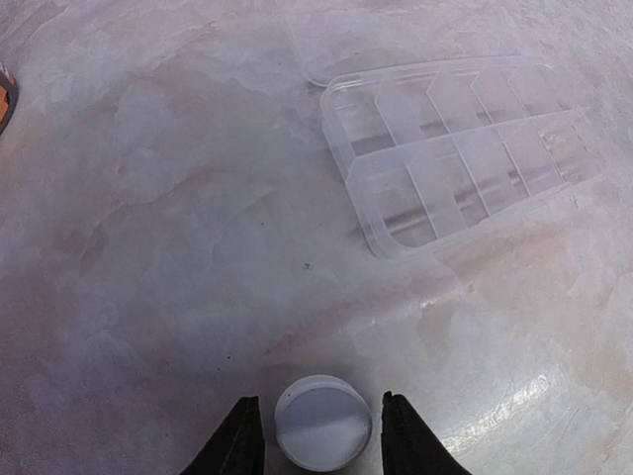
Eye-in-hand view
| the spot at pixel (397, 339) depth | 4.3 inches. |
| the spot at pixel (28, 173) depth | 4.3 inches. |
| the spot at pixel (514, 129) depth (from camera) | 5.4 inches. |
